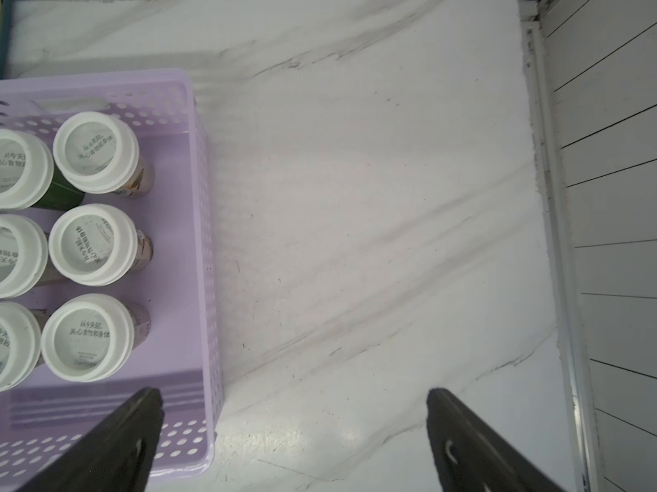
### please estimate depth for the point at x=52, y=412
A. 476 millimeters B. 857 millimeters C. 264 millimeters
C

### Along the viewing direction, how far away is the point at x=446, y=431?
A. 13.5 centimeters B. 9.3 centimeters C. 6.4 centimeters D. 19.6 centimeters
B

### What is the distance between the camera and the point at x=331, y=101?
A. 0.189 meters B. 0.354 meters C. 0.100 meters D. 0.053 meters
B

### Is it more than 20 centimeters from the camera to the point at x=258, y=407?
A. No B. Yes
B

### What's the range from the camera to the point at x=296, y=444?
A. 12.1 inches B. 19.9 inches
A

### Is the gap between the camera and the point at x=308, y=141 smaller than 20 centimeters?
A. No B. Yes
A

